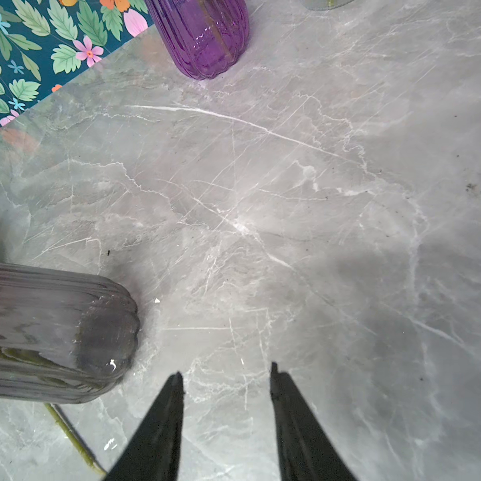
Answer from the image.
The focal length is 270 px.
Q: If the end effector should aim straight at the purple vase located at (201, 27), what in-plane move is needed?
A: Left 2.3 cm / up 14.3 cm
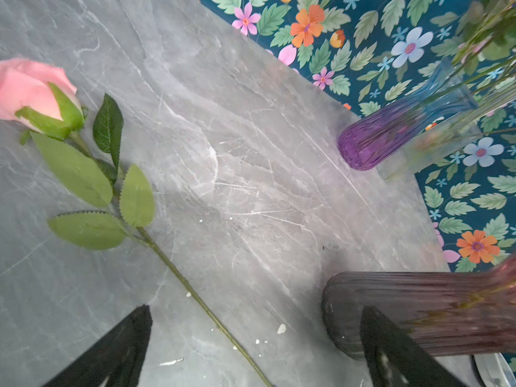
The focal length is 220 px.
Q: If the end effector should aim straight at the big leaf located at (73, 168), what in-plane move is needed?
A: Left 14.8 cm / up 2.8 cm
